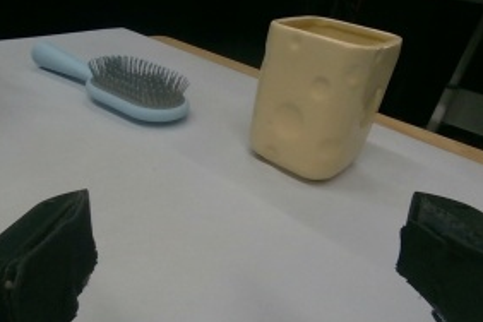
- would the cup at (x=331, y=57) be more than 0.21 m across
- No.
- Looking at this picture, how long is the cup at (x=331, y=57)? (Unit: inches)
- 5.2 in.
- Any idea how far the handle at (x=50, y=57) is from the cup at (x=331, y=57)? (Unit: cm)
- 33.1 cm.
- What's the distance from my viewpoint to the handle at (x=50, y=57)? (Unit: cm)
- 43.3 cm.
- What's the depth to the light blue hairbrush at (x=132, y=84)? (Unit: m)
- 0.368 m.
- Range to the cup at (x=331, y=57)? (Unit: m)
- 0.248 m.
